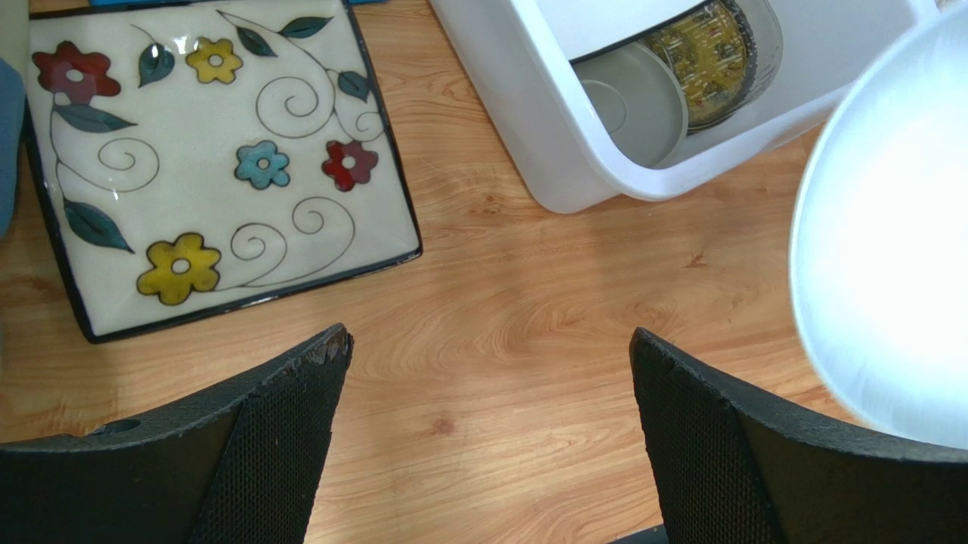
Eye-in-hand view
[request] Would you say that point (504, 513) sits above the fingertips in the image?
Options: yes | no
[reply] no
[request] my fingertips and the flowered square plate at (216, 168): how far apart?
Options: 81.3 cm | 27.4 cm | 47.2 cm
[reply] 27.4 cm
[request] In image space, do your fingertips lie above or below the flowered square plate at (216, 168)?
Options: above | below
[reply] below
